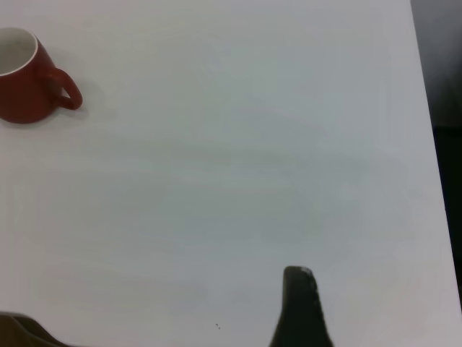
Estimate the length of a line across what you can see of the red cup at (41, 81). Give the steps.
Real size ≈ 9.4 cm
Endpoints: (41, 43), (41, 119)
Apparent size = 119 − 43 = 76 px
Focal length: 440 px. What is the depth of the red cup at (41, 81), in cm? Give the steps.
Depth = focal length × real size ÷ apparent size = 440 × 9.4 ÷ 76 = 54.4 cm
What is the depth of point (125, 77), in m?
0.593
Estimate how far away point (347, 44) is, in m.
0.626
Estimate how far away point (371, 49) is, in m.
0.622
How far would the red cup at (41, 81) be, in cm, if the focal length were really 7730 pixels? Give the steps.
Depth = focal length × real size ÷ apparent size = 7730 × 9.4 ÷ 76 = 956.1 cm
